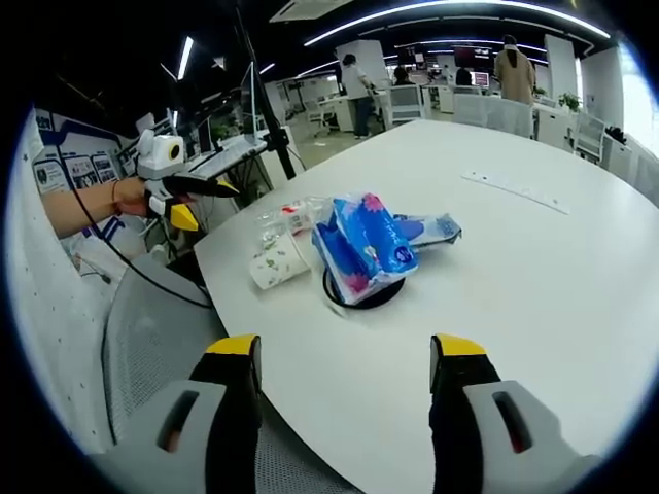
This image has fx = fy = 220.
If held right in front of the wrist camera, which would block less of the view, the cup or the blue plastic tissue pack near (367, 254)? The cup
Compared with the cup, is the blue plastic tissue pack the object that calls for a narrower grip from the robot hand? No
